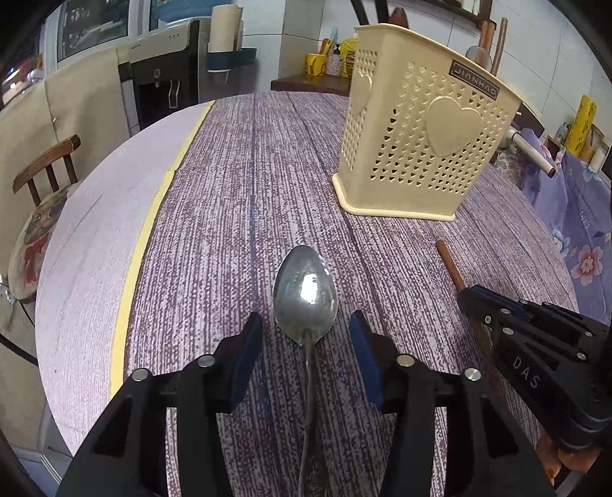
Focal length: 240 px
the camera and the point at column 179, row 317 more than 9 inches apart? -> No.
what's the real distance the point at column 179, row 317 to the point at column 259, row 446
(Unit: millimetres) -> ~86 millimetres.
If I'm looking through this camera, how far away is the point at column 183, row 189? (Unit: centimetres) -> ~19.6 centimetres.
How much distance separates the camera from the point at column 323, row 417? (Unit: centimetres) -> ~9.9 centimetres.
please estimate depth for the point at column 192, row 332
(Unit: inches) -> ~4.7 inches.
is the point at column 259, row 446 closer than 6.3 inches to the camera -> Yes.
